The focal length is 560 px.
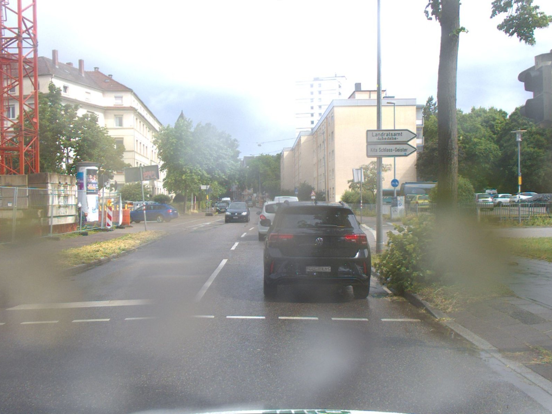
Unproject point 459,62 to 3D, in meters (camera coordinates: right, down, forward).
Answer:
(3.12, -2.33, 9.45)

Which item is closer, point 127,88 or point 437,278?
point 437,278

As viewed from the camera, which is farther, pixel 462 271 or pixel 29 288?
pixel 29 288

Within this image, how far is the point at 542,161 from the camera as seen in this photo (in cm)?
7635

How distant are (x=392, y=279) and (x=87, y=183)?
31.6 meters

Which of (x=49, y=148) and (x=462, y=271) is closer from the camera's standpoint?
(x=462, y=271)

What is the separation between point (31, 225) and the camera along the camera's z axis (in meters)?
26.9

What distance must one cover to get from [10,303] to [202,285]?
3.28 meters

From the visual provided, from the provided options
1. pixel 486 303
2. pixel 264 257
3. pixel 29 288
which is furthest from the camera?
pixel 29 288

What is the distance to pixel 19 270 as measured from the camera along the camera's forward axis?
12022 mm

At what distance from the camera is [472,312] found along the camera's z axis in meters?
7.63

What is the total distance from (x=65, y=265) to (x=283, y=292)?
6.90 metres

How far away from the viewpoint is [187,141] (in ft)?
209

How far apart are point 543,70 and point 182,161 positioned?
5958cm

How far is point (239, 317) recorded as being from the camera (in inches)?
298

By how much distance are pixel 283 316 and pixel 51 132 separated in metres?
33.5

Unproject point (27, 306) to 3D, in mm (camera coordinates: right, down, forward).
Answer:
(-3968, 1516, 8902)

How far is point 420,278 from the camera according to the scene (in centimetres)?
943

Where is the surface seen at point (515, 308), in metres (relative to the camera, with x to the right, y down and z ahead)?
(3.18, 1.28, 7.39)

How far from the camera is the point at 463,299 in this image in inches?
320

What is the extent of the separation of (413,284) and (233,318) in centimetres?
312

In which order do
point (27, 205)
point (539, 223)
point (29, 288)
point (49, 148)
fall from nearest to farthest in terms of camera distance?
point (29, 288) → point (27, 205) → point (539, 223) → point (49, 148)

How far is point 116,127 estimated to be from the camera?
76.6 m
